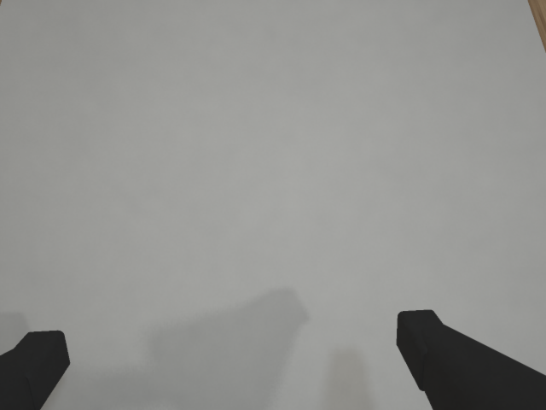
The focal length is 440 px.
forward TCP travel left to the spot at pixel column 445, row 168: 3 inches
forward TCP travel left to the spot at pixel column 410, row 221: 2 inches
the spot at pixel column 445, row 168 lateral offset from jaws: right by 3 inches
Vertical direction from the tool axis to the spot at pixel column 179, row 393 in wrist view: down
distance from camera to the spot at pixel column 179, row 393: 5 inches
